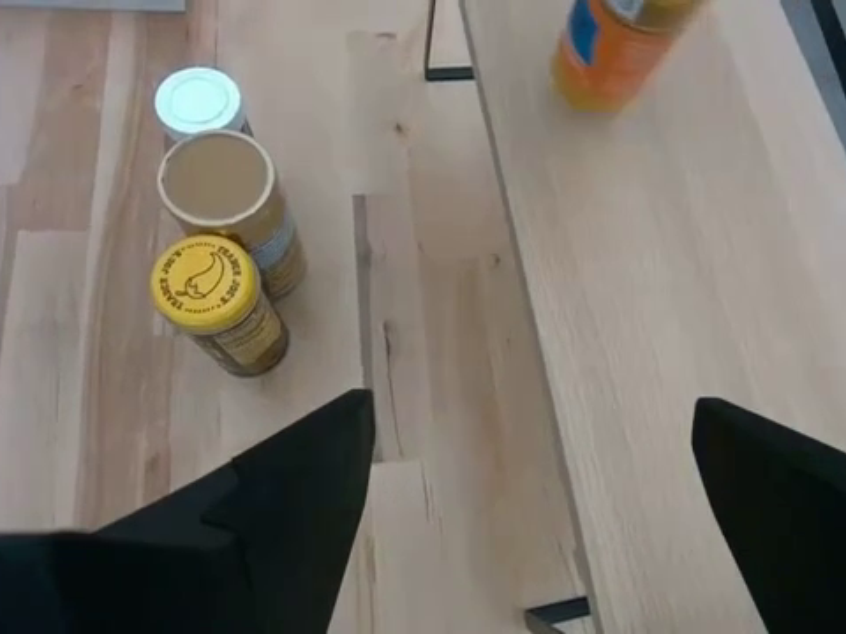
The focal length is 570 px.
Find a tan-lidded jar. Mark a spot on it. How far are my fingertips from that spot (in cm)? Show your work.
Where the fingertips would meet: at (540, 421), depth ≈ 10.9 cm
Tan-lidded jar: at (217, 182), depth ≈ 29.7 cm
Forward = object depth - fingertip depth = 29.7 - 10.9 = 18.8 cm
Right of the fingertips ≈ -15.0 cm
Down from the fingertips ≈ -9.2 cm
Straight-line distance = √(forward² + right² + down²) = √(18.8² + (-15.0)² + (-9.2)²) = 25.8 cm
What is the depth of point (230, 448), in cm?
35.7
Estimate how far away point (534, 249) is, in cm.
26.6
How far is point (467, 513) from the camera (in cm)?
36.5
